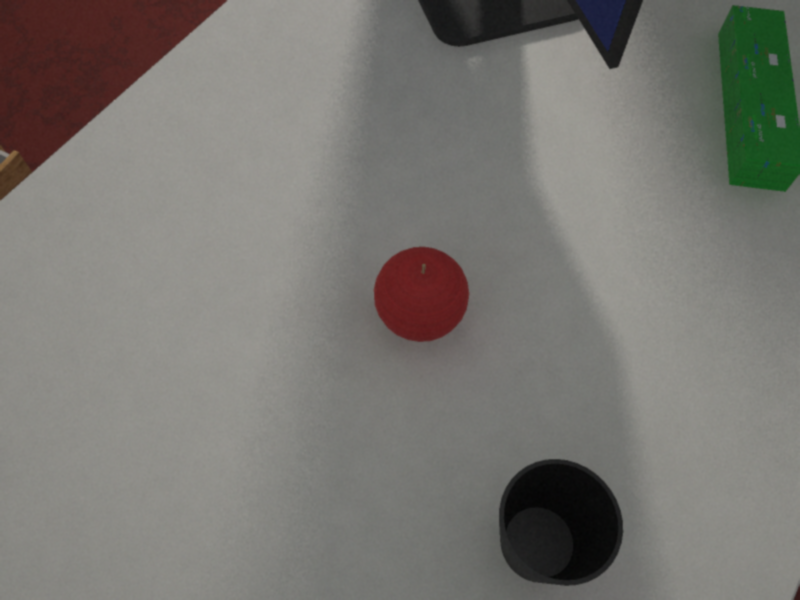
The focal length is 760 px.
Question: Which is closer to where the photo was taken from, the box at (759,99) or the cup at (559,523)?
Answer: the cup

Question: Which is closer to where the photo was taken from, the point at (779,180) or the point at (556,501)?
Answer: the point at (556,501)

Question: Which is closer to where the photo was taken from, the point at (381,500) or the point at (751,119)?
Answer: the point at (381,500)

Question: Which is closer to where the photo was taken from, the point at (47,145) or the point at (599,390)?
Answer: the point at (599,390)

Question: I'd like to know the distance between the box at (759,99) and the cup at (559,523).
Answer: about 16.7 inches

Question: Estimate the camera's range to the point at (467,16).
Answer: about 30.0 inches

